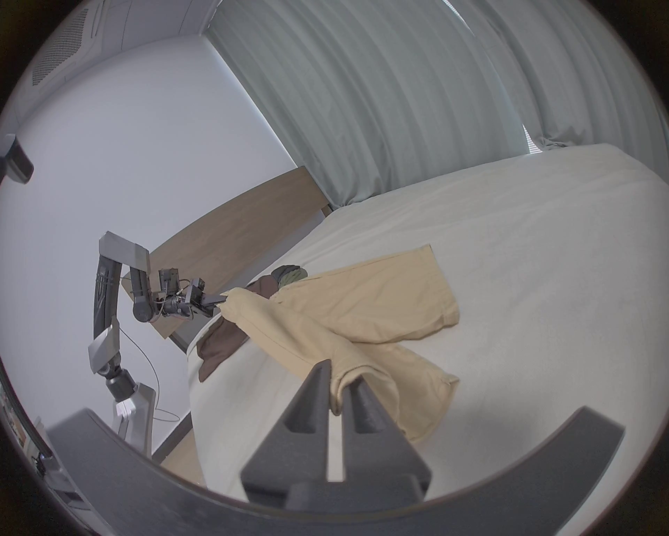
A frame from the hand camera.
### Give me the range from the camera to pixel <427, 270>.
That's 331 mm.

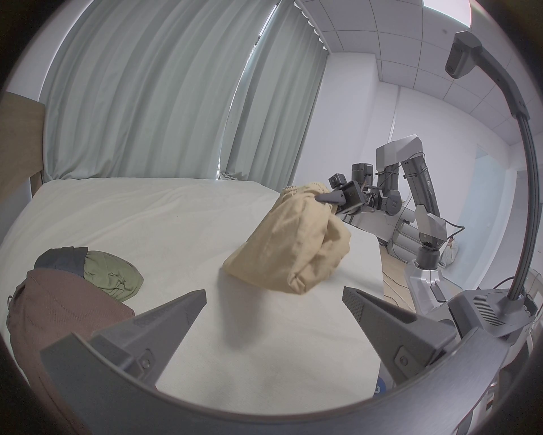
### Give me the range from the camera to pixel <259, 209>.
That's 848 mm.

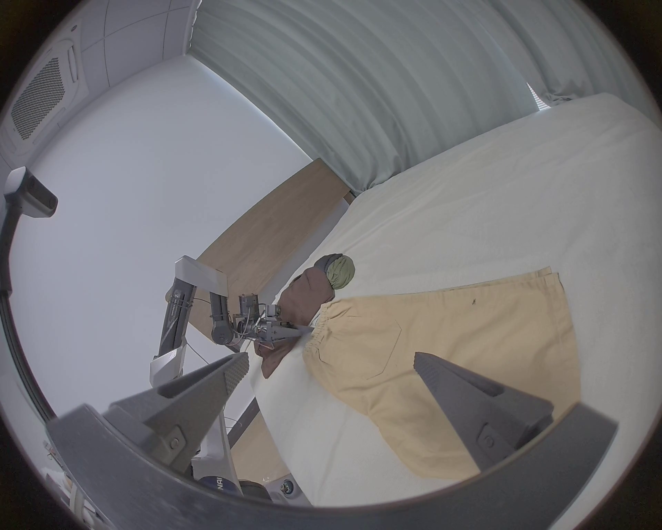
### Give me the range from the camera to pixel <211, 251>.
That's 907 mm.

